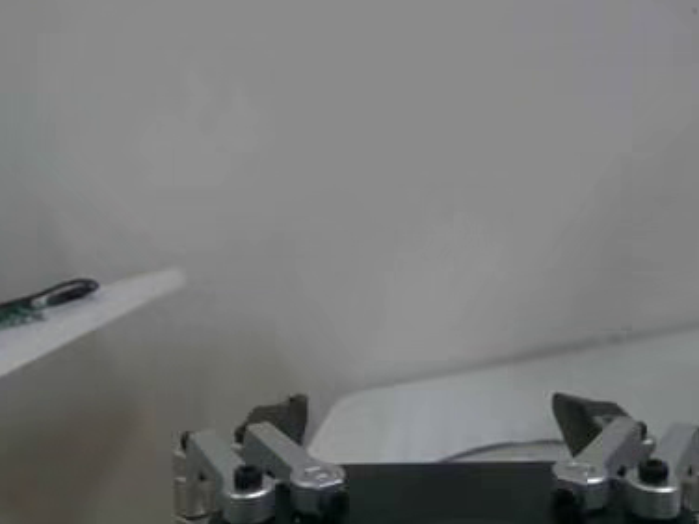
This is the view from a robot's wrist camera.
Depth of the surface at 47,222 from the viewer? Use centimetres. -> That's 84.3 cm.
How far does the surface at 562,385 lie from the point of view of this shot? Use centimetres. -> I'd say 60.6 cm.
Out of the surface at 396,348 and the surface at 618,97, which one is the farther away? -> The surface at 396,348.
